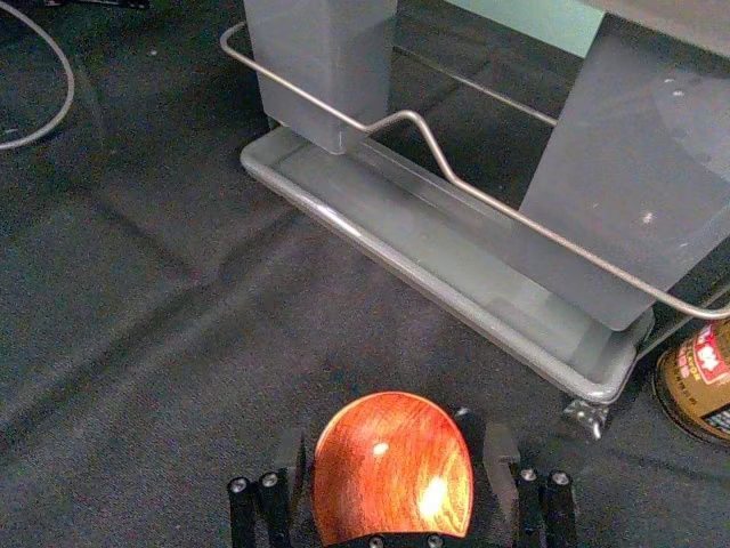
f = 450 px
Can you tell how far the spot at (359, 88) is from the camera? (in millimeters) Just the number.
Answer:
209
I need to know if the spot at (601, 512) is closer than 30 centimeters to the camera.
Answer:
Yes
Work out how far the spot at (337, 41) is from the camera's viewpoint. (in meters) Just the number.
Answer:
0.182
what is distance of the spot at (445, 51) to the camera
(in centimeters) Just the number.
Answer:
37.2
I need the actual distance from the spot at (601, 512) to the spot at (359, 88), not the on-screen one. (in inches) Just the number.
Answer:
8.4
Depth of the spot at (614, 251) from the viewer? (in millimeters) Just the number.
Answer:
157
